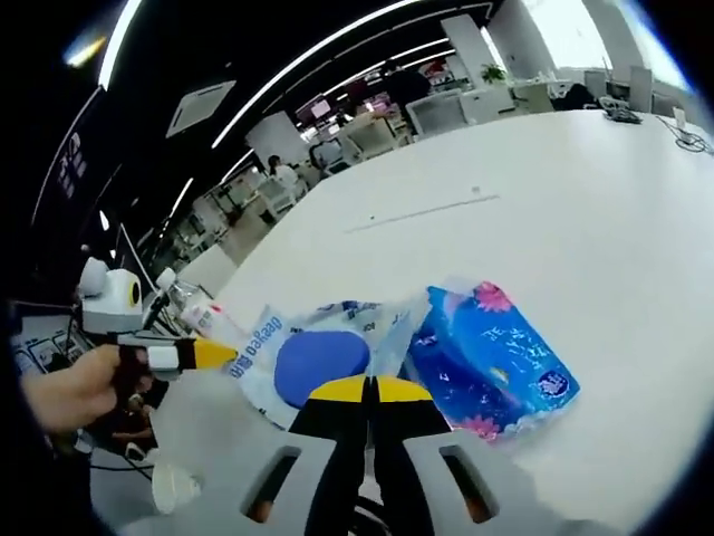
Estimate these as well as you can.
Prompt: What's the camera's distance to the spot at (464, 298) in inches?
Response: Close to 7 inches.

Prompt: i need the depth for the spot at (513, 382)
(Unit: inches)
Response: Its depth is about 5 inches.

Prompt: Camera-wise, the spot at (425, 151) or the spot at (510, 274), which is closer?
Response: Pretty sure it's the spot at (510, 274).

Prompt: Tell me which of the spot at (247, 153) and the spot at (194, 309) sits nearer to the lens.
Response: the spot at (194, 309)

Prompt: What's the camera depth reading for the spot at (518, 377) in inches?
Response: Maybe 5 inches.

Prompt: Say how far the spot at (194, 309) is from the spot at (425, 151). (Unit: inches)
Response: It comes to 29 inches.

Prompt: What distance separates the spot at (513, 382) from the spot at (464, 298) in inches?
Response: Somewhere around 3 inches.

